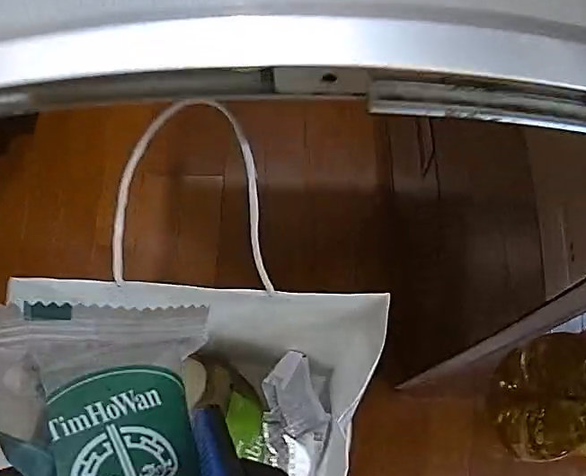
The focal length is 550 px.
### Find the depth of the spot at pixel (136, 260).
Approximately 0.880 meters.

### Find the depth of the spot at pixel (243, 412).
Approximately 0.487 meters.

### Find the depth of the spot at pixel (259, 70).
Approximately 0.149 meters.

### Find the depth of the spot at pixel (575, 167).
Approximately 0.261 meters.

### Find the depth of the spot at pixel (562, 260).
Approximately 0.277 meters.

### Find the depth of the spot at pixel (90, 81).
Approximately 0.147 meters.

